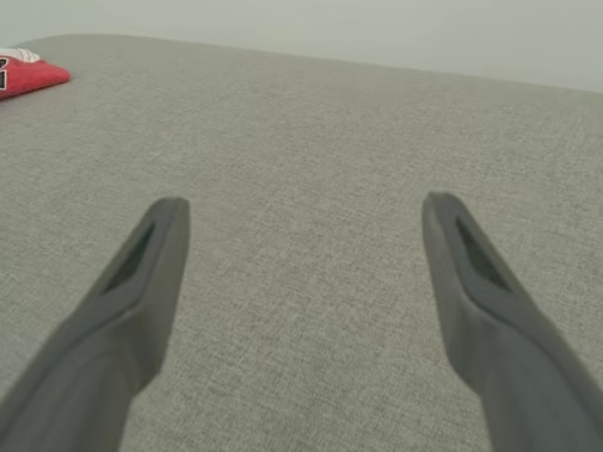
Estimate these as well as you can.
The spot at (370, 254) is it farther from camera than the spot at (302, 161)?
no
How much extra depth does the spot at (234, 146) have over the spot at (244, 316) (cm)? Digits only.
10.1
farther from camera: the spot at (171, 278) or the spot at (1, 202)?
spot at (1, 202)
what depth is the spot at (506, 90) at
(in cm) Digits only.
36.5
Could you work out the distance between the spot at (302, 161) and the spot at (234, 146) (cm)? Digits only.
4.4
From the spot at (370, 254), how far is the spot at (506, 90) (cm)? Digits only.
19.1
